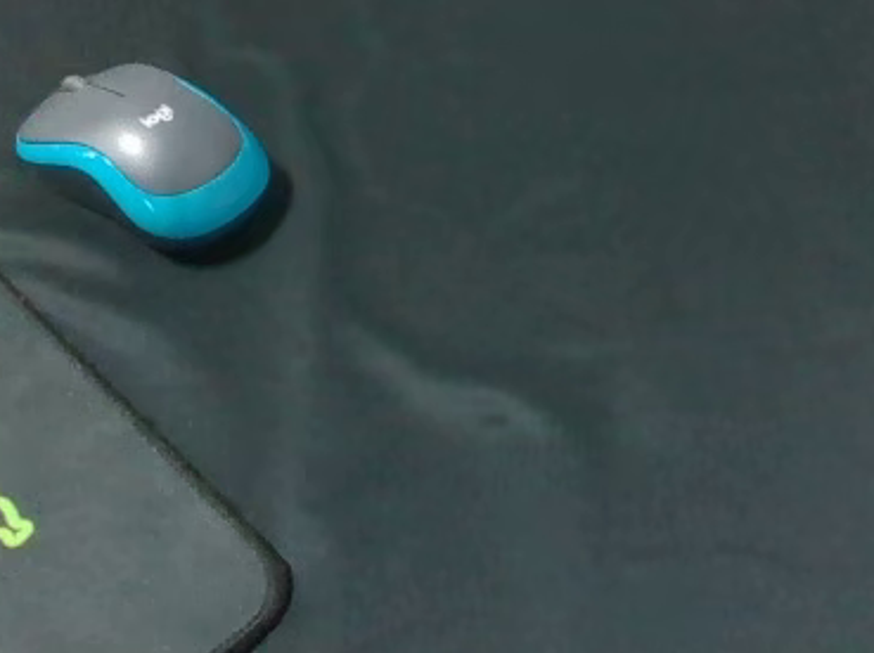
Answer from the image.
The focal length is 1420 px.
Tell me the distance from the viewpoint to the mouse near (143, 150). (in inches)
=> ~18.3 in
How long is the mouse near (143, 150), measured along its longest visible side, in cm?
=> ~8.2 cm
